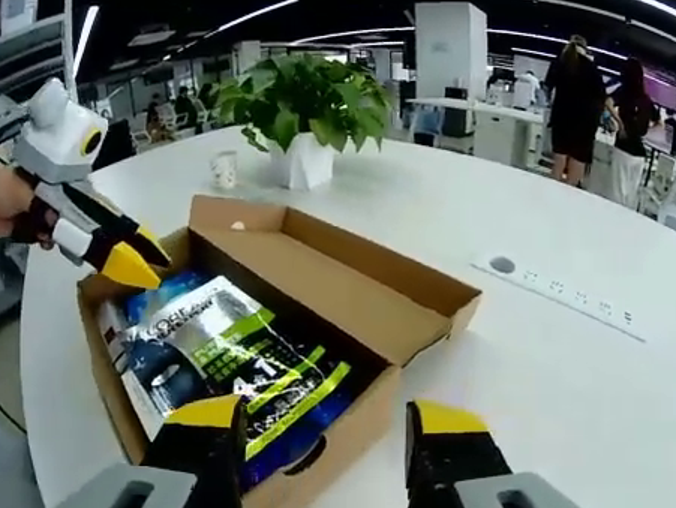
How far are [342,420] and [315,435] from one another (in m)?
0.033

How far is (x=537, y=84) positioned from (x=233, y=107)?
582.2cm

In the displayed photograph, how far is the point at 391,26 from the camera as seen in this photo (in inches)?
193.90

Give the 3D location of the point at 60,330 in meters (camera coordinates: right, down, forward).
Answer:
(-0.385, 0.108, 0.307)

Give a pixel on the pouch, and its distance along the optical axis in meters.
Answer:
(216, 355), 0.207 meters

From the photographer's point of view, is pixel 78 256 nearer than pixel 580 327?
Yes

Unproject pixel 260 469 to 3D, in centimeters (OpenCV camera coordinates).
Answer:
(-4.1, 11.7, 13.9)

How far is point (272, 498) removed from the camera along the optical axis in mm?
123

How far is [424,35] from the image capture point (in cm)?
441.7

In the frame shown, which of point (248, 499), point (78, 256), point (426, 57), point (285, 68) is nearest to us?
point (248, 499)

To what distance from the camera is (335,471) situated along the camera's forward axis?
17.4cm

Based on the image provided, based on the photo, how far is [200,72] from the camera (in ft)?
18.046

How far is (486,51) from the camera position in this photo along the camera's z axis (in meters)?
4.469

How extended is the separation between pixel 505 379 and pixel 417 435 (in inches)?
9.20

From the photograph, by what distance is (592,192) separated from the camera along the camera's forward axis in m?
2.088

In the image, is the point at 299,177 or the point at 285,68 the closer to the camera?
the point at 285,68

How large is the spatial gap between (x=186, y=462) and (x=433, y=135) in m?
4.461

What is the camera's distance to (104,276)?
27.5cm
